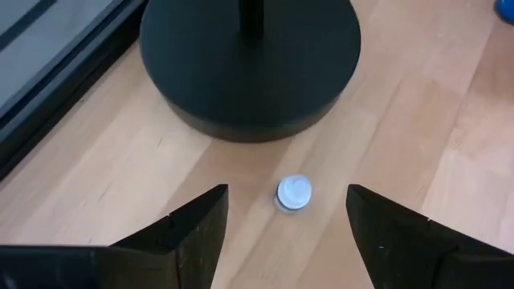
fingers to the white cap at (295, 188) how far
~0.033 m
